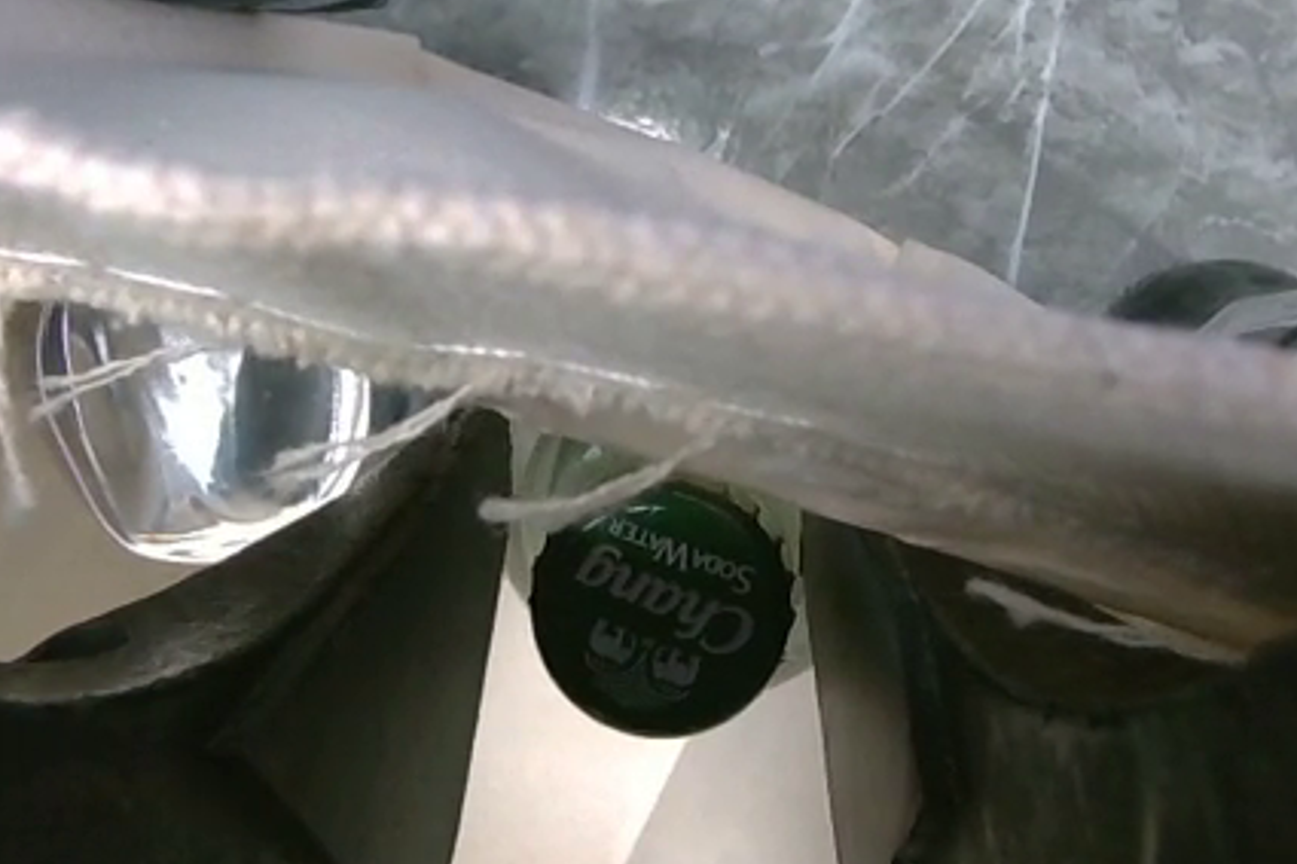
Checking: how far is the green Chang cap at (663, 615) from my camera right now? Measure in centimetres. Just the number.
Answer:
12.4
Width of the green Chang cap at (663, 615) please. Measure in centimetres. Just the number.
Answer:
2.7
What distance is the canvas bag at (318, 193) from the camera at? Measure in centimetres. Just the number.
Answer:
7.3
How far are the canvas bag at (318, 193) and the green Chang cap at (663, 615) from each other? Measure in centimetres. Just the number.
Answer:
6.7
